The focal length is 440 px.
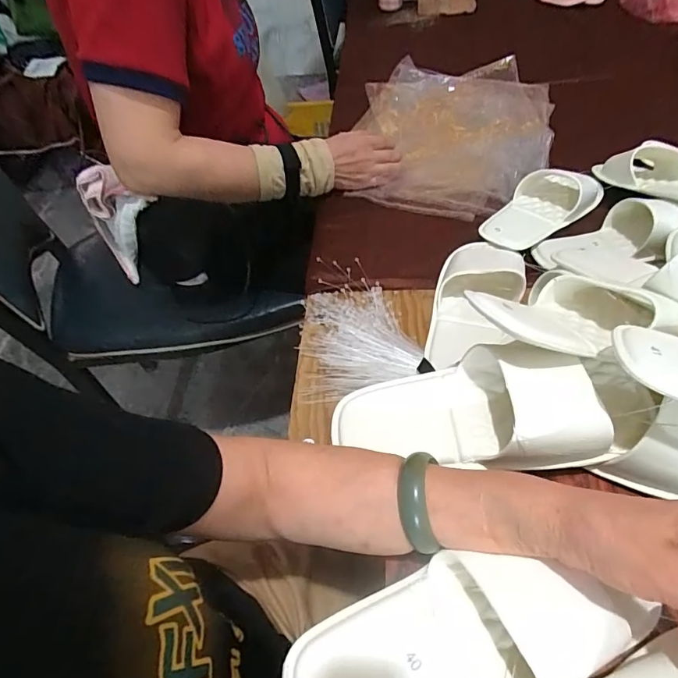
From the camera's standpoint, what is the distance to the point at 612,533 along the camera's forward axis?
0.202 metres

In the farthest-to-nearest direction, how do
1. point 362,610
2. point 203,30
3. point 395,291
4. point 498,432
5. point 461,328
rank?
point 203,30
point 395,291
point 461,328
point 498,432
point 362,610

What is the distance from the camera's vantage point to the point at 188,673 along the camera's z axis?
0.744 ft

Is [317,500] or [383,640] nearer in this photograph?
[383,640]

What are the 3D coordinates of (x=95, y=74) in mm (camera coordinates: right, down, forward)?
(-260, -288, 545)

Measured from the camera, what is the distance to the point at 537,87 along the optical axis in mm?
855

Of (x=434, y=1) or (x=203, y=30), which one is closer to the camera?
(x=203, y=30)

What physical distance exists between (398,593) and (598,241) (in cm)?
50.7

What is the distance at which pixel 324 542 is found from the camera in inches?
12.05

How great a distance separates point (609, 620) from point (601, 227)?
0.517 metres

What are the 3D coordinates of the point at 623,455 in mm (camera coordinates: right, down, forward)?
(210, 85, 292)

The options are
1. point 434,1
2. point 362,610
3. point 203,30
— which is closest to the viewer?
point 362,610

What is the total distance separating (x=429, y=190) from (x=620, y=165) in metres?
0.284

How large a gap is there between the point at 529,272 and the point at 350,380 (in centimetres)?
29.5

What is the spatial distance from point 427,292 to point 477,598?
0.364 m

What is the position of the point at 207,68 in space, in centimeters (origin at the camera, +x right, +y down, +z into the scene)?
(-17.2, -36.6, 65.5)

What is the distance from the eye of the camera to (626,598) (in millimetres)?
247

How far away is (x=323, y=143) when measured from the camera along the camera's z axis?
668 mm

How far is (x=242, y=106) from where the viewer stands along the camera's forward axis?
725 mm

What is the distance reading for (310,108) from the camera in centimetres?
149.7

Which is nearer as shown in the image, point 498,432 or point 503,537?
point 503,537

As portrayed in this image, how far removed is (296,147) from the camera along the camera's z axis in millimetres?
660

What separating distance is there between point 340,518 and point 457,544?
0.079 m
